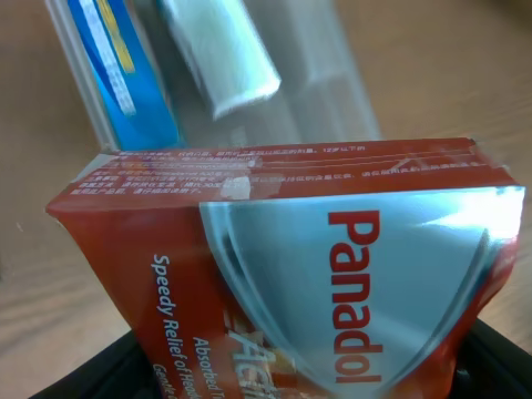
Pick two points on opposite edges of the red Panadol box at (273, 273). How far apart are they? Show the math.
Real size ≈ 7.0 cm
Edges: (100, 279), (511, 266)
Apparent size = √((511 - 100)² + (279 - 266)²) = 411 px
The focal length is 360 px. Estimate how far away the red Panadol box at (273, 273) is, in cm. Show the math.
Depth = focal length × real size / apparent size = 360 × 7.0 / 411 = 6.1 cm
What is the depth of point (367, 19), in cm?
31.0
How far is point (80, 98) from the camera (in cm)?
24.9
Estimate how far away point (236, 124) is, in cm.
27.5
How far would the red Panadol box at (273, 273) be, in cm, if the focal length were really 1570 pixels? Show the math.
Depth = focal length × real size / apparent size = 1570 × 7.0 / 411 = 26.7 cm
